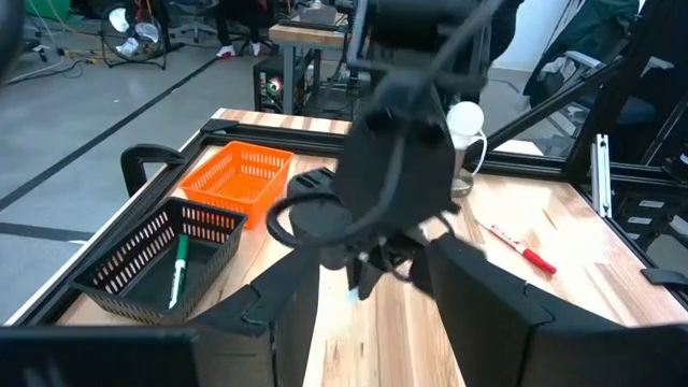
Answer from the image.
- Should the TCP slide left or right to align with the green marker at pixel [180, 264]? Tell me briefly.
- The green marker at pixel [180, 264] lies to the gripper's left.
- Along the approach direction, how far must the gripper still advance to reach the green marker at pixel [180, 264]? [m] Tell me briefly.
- The axial distance from the jaws to the green marker at pixel [180, 264] is 0.263 m.
